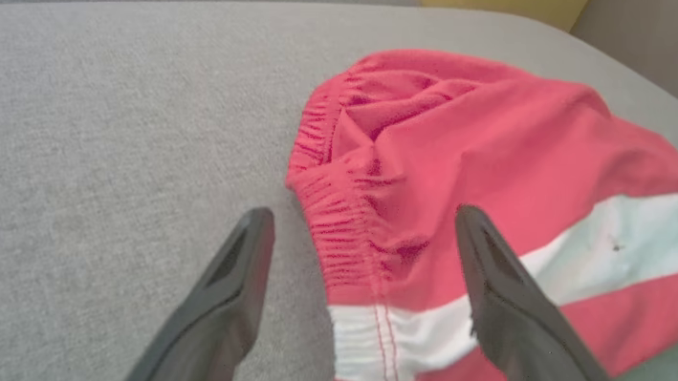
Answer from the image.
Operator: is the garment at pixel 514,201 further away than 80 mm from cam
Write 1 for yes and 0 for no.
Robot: 1
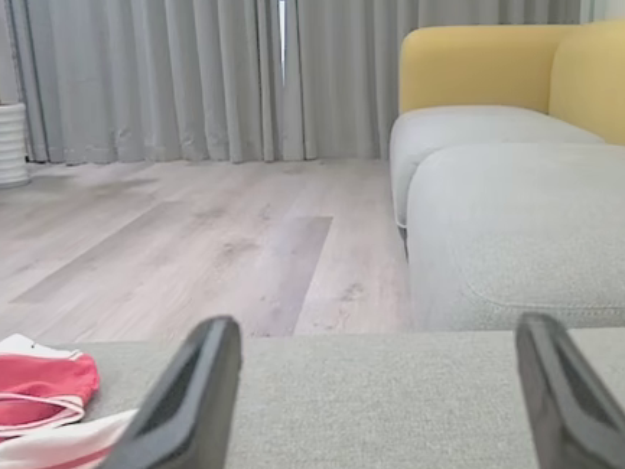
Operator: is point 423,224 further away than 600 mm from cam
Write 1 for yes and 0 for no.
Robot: 1
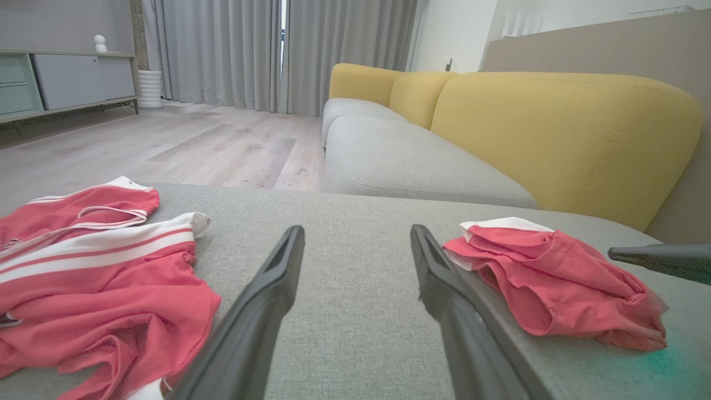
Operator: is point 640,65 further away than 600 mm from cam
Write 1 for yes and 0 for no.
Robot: 1
